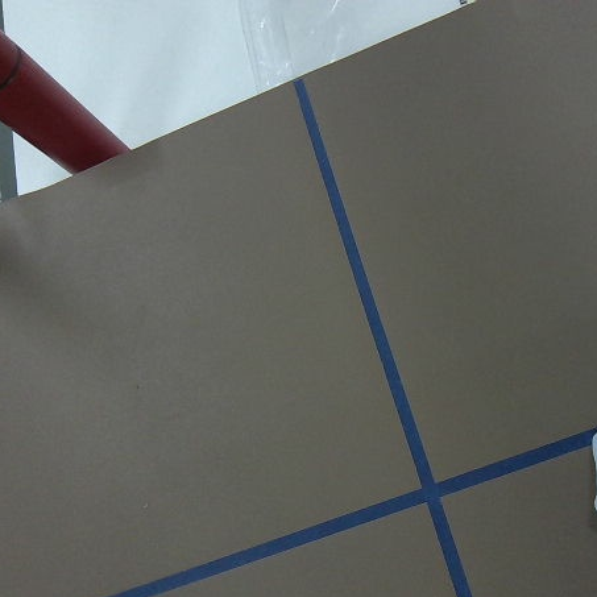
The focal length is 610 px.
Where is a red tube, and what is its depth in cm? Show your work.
Position in the image: (41, 107)
Edges: (10, 127), (53, 79)
Apparent size = sqrt((53 - 10)^2 + (127 - 79)^2) = 64 px
Physical size: about 6.0 cm
Distance = focal length * physical size / apparent size = 610 * 6.0 / 64 = 57.2 cm
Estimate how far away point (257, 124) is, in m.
0.58
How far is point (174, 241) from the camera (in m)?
0.56
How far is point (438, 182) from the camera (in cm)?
51.5
